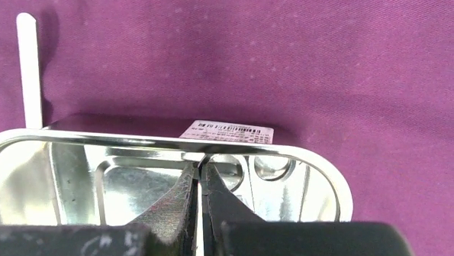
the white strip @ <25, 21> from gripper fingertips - 108mm
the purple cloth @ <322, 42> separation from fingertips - 83mm
